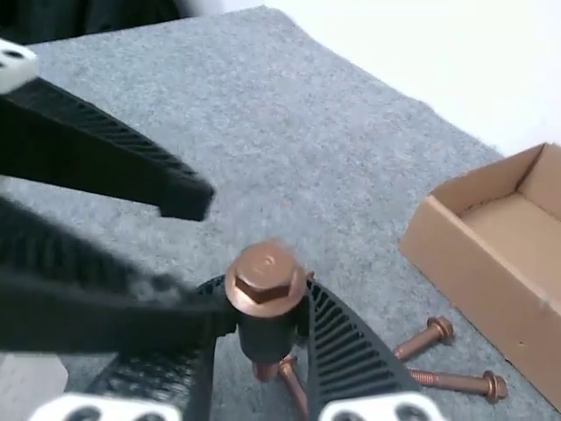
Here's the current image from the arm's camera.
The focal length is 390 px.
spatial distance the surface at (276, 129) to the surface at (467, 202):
22.2 cm.
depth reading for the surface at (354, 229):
36.9 cm.
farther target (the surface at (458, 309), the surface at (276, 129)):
The surface at (276, 129).
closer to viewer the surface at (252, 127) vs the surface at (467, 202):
The surface at (467, 202).
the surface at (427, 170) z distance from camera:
44.4 cm.
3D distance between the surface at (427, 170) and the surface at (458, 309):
17.7 cm.
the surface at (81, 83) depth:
48.6 cm.
